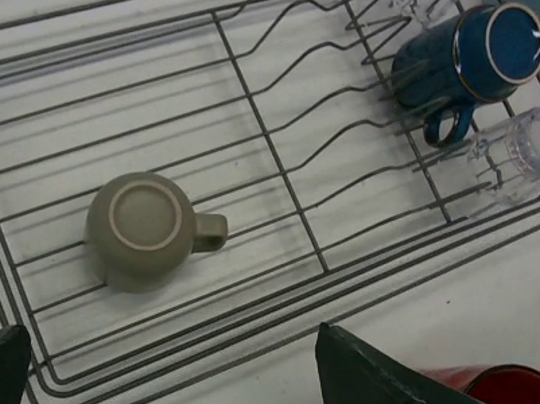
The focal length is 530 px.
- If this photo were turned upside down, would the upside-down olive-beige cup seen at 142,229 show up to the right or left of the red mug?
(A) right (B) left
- (A)
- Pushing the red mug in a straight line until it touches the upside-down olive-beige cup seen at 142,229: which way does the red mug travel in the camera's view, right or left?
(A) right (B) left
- (B)
